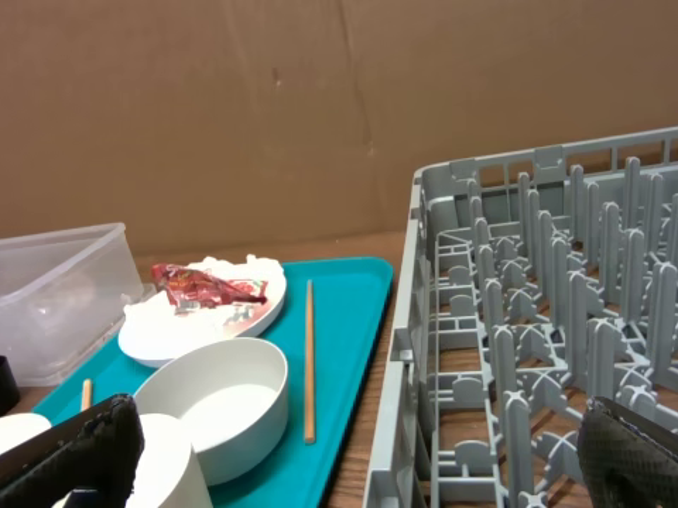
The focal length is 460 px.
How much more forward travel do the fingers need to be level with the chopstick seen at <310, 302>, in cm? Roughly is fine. 36
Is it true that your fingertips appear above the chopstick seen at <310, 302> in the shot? no
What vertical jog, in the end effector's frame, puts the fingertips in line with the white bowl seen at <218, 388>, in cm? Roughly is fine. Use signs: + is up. -20
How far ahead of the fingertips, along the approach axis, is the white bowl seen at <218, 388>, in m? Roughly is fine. 0.23
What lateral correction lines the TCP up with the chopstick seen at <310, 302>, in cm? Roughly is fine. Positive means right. -5
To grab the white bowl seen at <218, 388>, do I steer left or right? left
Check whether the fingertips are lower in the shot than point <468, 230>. yes
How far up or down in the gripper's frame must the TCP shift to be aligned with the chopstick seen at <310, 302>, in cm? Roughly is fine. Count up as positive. -19
